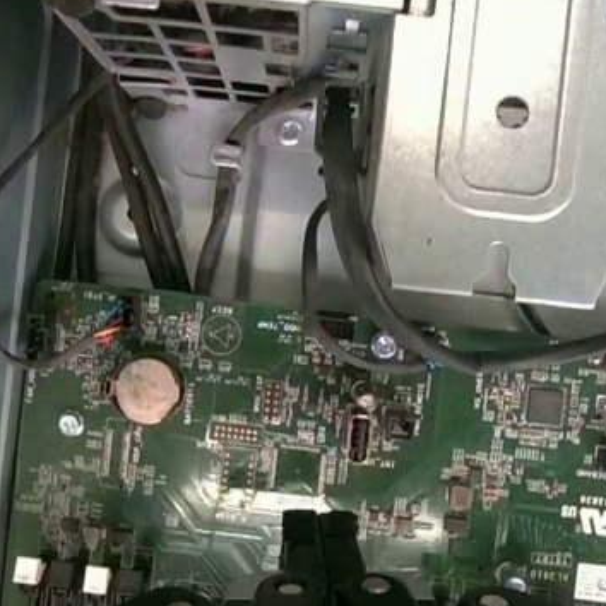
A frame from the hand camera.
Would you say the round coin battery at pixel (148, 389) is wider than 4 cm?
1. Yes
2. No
2
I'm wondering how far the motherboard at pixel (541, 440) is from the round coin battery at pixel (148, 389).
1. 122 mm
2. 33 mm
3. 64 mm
1
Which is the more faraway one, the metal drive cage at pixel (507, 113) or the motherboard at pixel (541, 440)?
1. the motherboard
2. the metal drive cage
1
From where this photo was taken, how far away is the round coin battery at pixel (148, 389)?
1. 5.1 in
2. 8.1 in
2
